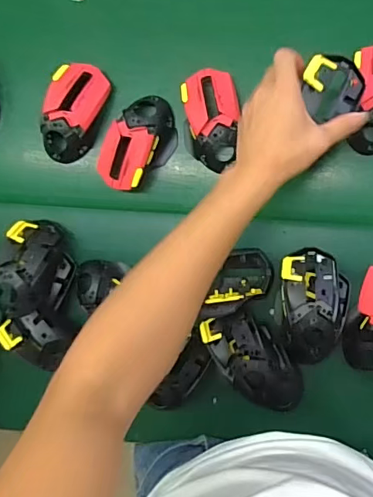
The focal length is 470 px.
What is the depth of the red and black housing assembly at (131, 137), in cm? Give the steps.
Edge pixels: (171, 107), (102, 179)
Real size ≈ 12.1 cm
Apparent size = √((171 - 102)² + (179 - 107)²) = 100 px
Distance from the camera = focal length · real size / apparent size = 470 · 12.1 / 100 = 56.9 cm
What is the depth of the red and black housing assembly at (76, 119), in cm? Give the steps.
Edge pixels: (88, 64), (54, 161)
Real size ≈ 12.5 cm
Apparent size = √((88 - 54)² + (161 - 64)²) = 103 px
Distance from the camera = focal length · real size / apparent size = 470 · 12.5 / 103 = 57.0 cm
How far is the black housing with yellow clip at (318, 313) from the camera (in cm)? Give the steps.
Edge pixels: (313, 247), (313, 364)
Real size ≈ 13.4 cm
Apparent size = 364 - 247 = 117 px
Distance from the camera = focal length · real size / apparent size = 470 · 13.4 / 117 = 53.8 cm
